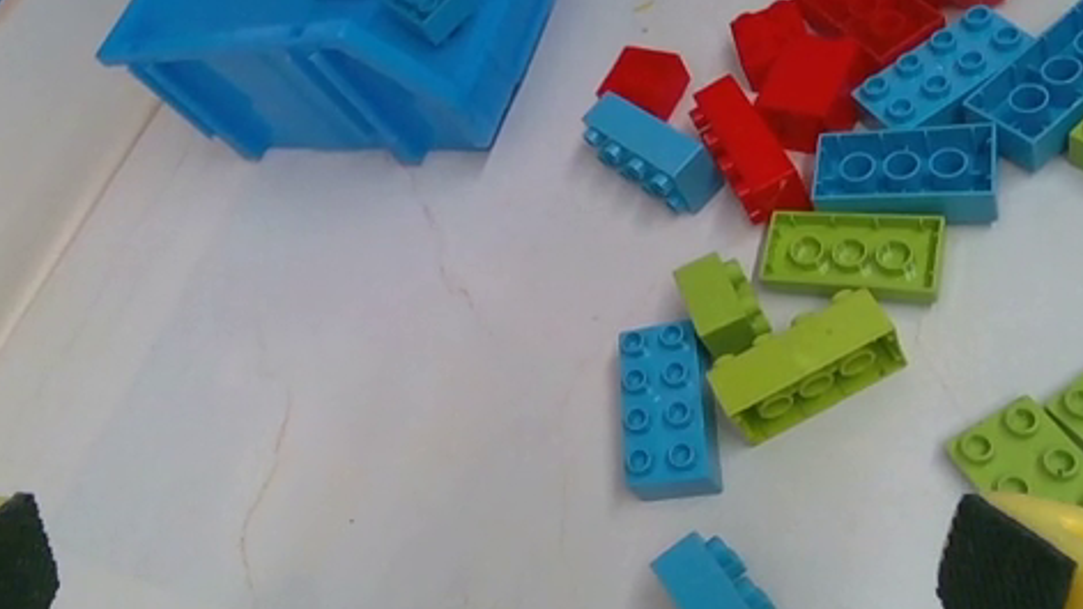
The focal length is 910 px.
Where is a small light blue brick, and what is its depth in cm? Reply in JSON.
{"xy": [925, 86], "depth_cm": 35.4}
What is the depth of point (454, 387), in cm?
41.6
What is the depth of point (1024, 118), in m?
0.331
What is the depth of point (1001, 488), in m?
0.281
